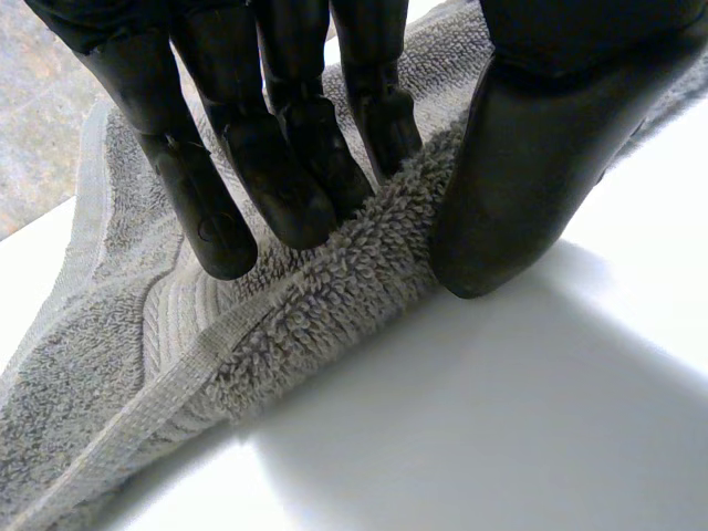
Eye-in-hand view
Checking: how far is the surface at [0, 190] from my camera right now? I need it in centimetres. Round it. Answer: 57 cm.
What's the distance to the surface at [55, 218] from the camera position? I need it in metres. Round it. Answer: 0.56 m.
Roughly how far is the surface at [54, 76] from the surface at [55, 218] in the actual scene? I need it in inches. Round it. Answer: 7 in.
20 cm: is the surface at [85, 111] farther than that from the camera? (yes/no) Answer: Yes.
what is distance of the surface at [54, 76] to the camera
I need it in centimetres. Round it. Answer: 54 cm.
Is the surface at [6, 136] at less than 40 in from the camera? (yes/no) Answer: Yes.
